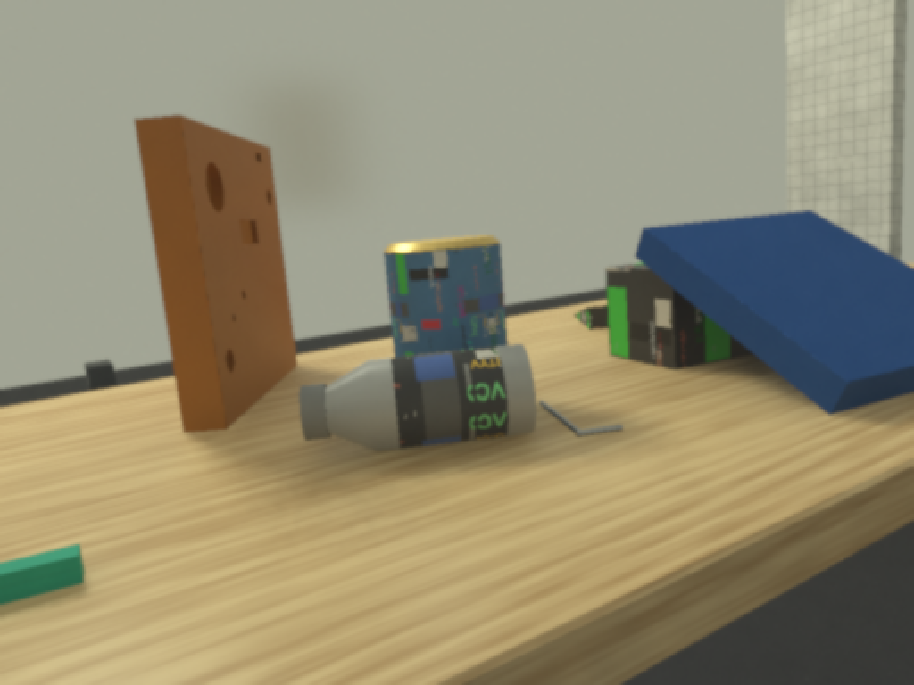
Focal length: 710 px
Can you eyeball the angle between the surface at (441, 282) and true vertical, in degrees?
0°
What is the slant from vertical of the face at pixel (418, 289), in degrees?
0°
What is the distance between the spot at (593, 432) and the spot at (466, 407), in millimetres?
73 millimeters
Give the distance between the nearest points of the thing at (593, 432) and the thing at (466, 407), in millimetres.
21 millimeters
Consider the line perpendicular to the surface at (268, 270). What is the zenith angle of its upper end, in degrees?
90°
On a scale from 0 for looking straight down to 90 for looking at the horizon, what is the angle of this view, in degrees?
80°
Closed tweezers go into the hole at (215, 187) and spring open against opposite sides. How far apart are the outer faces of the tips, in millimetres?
34 millimeters
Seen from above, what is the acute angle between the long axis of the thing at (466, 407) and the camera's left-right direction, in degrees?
7°
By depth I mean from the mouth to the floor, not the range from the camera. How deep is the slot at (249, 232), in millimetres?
5 millimeters
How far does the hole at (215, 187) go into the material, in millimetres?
8 millimeters
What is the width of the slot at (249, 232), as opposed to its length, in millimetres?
18 millimeters
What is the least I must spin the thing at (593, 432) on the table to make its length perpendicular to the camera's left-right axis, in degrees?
10°
